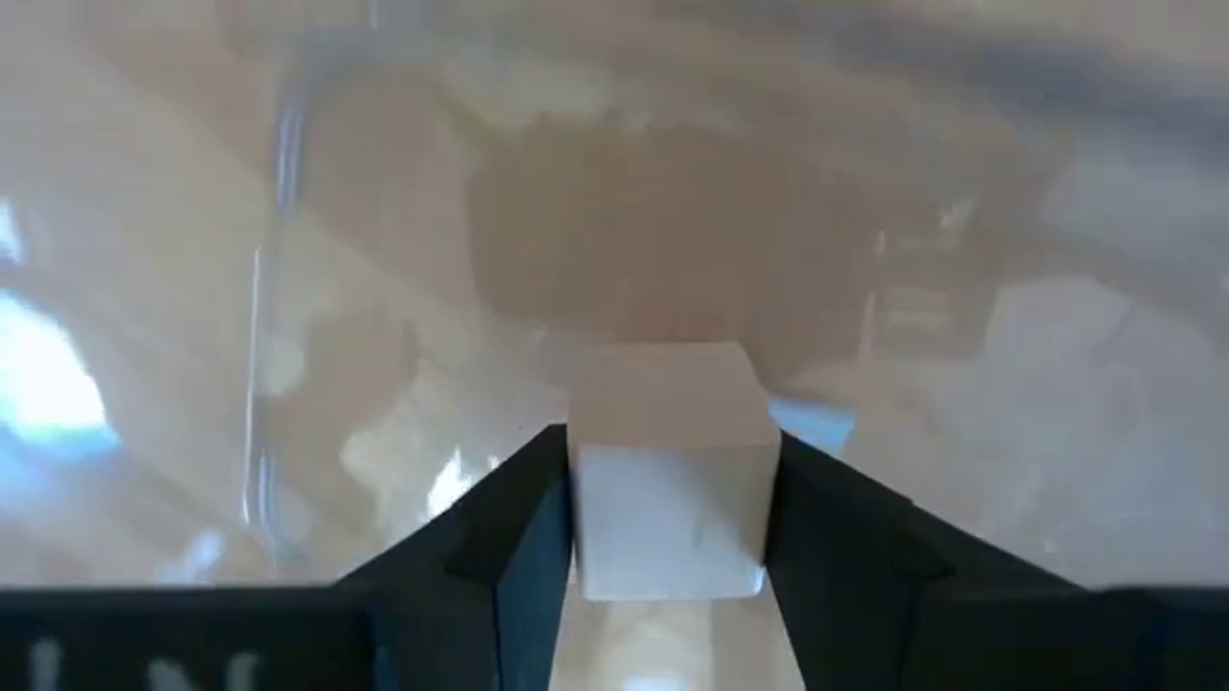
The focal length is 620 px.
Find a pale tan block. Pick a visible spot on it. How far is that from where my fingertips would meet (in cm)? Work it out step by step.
Where the fingertips would meet: at (671, 447), depth ≈ 10.9 cm
Pale tan block: at (667, 471), depth ≈ 8.5 cm
Forward = object depth - fingertip depth = 8.5 - 10.9 = -2.4 cm
Right of the fingertips ≈ -0.3 cm
Down from the fingertips ≈ -0.1 cm
Straight-line distance = √(forward² + right² + down²) = √((-2.4)² + (-0.3)² + (-0.1)²) = 2.4 cm
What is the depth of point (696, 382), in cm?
10.0
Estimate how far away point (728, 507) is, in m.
0.088
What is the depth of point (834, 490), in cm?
7.7
